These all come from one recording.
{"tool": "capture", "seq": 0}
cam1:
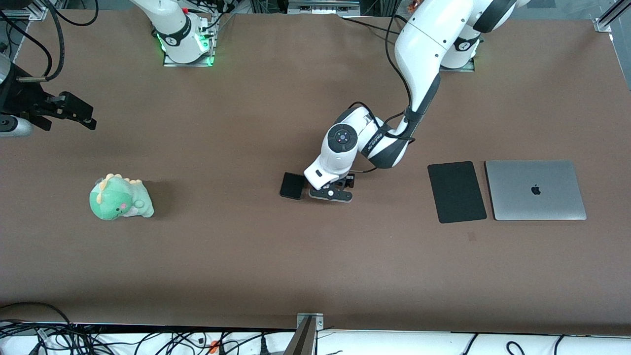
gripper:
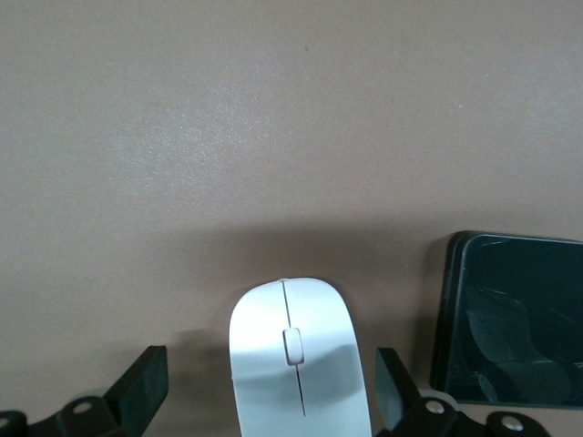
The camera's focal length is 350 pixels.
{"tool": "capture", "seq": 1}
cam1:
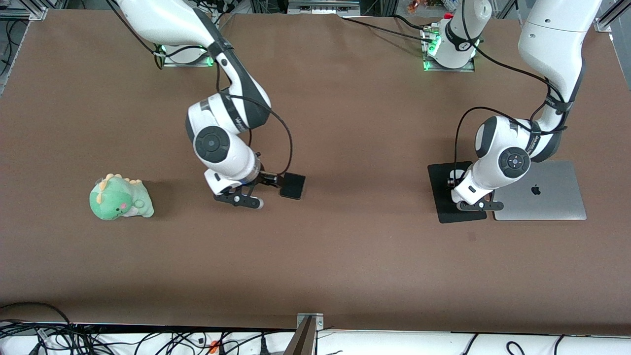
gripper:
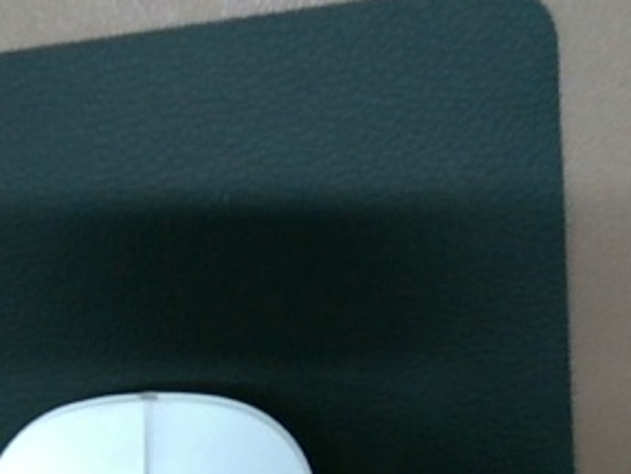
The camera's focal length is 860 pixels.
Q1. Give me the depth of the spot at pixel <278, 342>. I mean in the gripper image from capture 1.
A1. Around 15.5 cm

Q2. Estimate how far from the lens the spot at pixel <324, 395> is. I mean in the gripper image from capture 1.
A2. Around 15.6 cm

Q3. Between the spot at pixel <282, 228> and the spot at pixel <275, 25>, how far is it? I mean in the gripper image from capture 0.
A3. Around 9.5 cm

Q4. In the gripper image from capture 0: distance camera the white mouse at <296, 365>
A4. Around 15.5 cm

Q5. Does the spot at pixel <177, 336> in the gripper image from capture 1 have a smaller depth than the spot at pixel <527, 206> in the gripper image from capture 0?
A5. Yes

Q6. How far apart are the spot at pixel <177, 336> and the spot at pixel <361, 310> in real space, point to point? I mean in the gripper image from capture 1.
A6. Around 3.4 cm

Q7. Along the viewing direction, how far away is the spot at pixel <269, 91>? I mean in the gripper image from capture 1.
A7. Around 15.0 cm

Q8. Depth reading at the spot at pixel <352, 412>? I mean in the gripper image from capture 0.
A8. Around 15.5 cm

